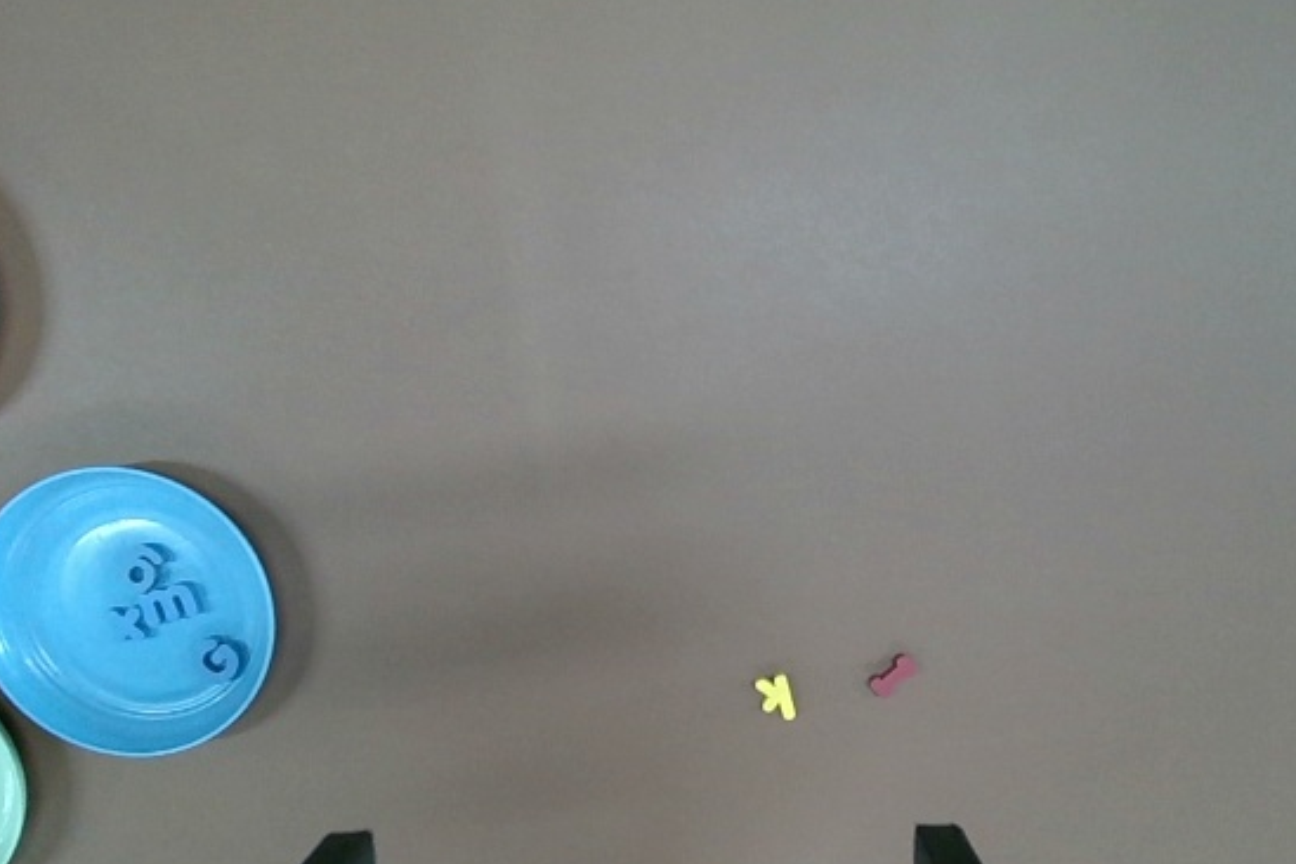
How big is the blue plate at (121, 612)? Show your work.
Real size ~ 19.8 cm
Edge pixels: (11, 500), (232, 720)
Apparent size = sqrt((232 - 11)**2 + (720 - 500)**2) = 312 px
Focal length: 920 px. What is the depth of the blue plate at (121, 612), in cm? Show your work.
Depth = focal length * real size / apparent size = 920 * 19.8 / 312 = 58.4 cm
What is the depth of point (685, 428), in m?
0.604
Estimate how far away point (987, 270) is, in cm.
58.6
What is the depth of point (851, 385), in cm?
60.0
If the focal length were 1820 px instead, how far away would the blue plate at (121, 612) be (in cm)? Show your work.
Depth = focal length * real size / apparent size = 1820 * 19.8 / 312 = 115.5 cm
